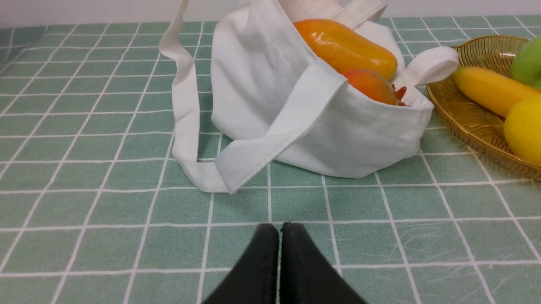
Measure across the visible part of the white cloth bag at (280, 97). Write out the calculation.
Physical span: about 22.2 cm
Endpoints: (172, 97), (425, 97)
Span in pixels = 425 - 172 = 253 px
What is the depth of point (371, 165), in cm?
31.1
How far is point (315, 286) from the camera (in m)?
0.079
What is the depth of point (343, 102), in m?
0.261
